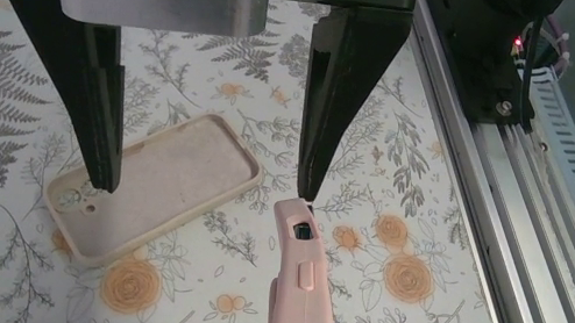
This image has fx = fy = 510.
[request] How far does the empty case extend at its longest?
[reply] 0.152 metres end to end.
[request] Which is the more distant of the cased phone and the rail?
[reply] The rail lies farther out.
